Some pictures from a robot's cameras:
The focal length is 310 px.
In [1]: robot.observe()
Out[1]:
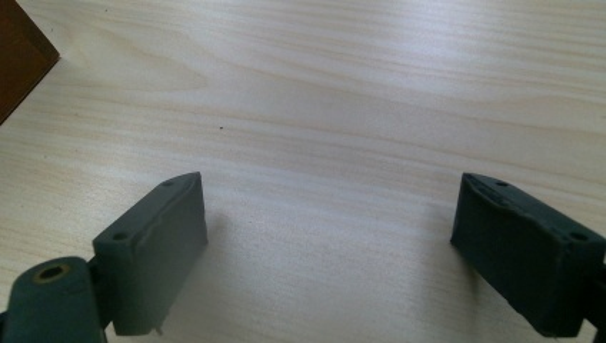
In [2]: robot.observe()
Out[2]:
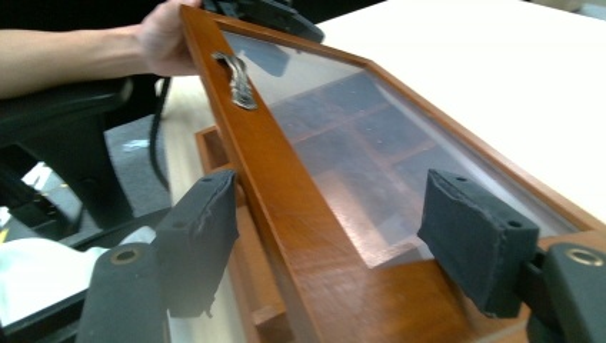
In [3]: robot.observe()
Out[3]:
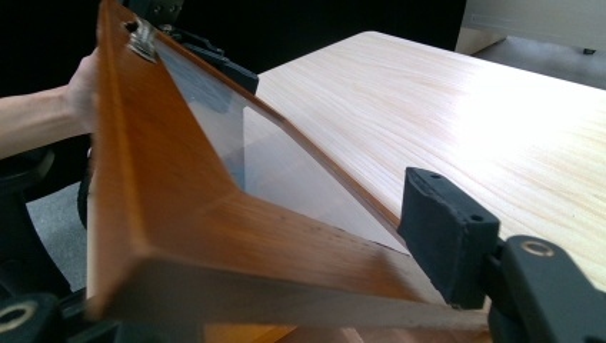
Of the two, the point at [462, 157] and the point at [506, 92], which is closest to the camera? the point at [462, 157]
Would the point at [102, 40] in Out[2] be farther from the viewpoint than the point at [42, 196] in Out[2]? nope
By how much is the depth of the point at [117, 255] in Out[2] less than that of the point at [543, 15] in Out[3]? 159.8 cm
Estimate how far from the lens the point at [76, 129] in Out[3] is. 36.2 cm
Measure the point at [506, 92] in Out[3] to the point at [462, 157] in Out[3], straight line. 15.6 cm
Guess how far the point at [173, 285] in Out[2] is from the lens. 7.5 cm
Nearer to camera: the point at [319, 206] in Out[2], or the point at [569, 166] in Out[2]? the point at [319, 206] in Out[2]
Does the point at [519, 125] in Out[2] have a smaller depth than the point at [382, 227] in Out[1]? nope
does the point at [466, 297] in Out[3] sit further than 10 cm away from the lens nope
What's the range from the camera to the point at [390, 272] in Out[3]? 8.9 cm
